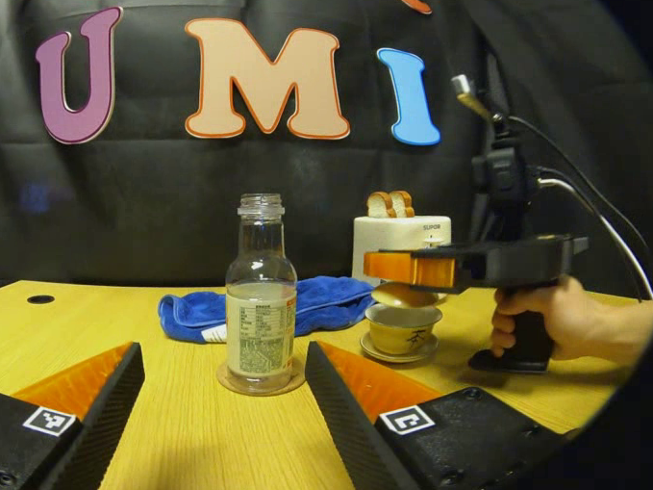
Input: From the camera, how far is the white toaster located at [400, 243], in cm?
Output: Roughly 53.2 centimeters from the viewpoint.
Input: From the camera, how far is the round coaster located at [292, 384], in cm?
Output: Roughly 29.6 centimeters from the viewpoint.
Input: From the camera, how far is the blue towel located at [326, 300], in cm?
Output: Roughly 50.5 centimeters from the viewpoint.
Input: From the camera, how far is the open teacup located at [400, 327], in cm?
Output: Roughly 31.3 centimeters from the viewpoint.
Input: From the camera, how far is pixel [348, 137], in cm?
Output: Roughly 67.6 centimeters from the viewpoint.
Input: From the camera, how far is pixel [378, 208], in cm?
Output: Roughly 62.2 centimeters from the viewpoint.
